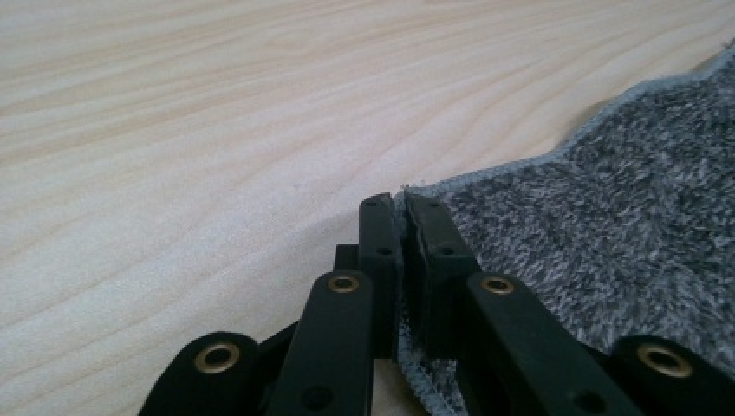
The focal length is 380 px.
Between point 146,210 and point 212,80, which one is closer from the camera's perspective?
point 146,210

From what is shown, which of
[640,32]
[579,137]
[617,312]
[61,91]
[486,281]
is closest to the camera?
[486,281]

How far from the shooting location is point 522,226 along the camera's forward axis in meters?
0.12

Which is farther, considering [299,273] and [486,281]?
[299,273]

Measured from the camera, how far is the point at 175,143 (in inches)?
5.06

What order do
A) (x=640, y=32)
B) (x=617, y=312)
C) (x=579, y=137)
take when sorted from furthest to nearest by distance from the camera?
(x=640, y=32), (x=579, y=137), (x=617, y=312)

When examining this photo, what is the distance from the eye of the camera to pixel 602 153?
0.509 ft

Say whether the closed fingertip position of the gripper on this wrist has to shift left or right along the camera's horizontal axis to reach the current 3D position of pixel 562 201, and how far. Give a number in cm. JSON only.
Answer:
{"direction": "right", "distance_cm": 5.8}

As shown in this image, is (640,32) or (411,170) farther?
(640,32)

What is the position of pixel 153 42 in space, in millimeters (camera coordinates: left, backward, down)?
(85, -147, -65)

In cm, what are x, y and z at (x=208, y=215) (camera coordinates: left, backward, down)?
(5.0, -11.9, 0.2)

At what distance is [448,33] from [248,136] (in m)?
0.11

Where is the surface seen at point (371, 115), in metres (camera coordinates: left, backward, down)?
(-0.002, -0.150, -0.037)

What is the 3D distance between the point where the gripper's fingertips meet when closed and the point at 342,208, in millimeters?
25

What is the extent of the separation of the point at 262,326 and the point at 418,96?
110 millimetres

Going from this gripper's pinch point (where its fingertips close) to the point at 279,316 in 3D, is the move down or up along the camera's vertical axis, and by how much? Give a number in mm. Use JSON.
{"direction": "down", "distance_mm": 24}

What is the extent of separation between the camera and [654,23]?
22.5 centimetres

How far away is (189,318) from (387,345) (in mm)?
59

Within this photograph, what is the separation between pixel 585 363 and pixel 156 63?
0.16 meters

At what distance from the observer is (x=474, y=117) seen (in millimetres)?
161

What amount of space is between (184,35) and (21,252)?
0.10 metres

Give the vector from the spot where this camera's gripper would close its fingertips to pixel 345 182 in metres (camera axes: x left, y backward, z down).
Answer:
(0.017, -0.020, -0.016)

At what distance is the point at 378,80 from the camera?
6.30 inches

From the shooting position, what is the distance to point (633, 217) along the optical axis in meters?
0.13

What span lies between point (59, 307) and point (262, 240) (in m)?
0.06

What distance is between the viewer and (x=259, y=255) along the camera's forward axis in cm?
11.6

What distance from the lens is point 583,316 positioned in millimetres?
100
